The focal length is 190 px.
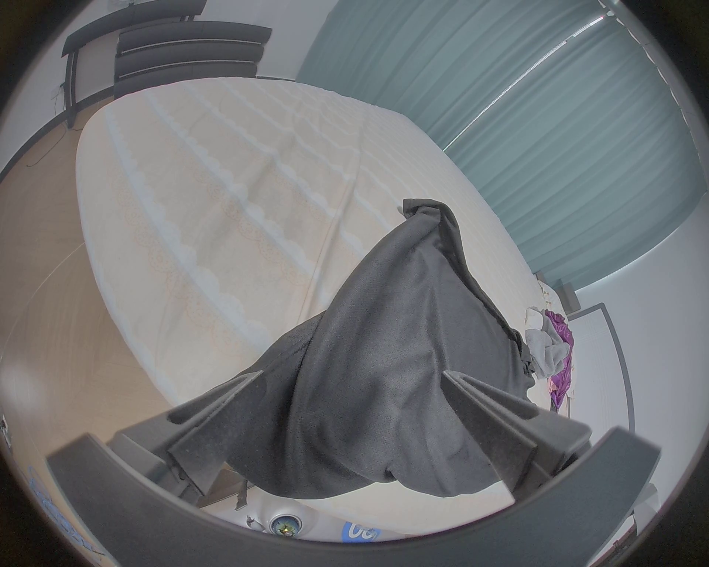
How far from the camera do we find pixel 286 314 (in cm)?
14.6

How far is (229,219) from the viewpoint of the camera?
0.483ft

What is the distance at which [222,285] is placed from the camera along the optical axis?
12.7 cm

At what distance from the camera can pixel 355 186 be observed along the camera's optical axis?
26.3cm

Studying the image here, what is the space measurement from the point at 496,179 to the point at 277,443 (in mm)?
1740

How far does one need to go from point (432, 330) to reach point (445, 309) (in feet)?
0.174

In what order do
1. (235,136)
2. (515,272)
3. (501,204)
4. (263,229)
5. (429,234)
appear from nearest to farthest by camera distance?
(263,229)
(235,136)
(429,234)
(515,272)
(501,204)

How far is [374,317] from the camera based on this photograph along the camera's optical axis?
176 mm

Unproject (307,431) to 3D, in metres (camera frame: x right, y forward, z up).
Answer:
(-0.031, 0.108, -0.101)

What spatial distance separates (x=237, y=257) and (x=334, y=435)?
15.5cm

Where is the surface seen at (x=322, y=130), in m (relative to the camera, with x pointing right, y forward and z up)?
(-0.058, 0.296, 0.286)

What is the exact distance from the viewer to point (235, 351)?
0.117 meters

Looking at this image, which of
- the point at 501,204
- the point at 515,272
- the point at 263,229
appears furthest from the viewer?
the point at 501,204

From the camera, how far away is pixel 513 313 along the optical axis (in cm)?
43.7

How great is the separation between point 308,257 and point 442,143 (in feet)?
5.253

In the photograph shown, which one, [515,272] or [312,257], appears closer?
[312,257]

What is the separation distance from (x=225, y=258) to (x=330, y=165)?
0.666 ft

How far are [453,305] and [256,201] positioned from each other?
11.43 inches

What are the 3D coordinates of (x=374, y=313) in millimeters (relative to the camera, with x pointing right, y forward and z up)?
(20, 176, -28)

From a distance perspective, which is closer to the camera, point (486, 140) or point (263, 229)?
point (263, 229)

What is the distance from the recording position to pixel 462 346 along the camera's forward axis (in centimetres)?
24.3

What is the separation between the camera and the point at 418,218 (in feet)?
0.842

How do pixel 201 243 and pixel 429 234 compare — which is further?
pixel 429 234
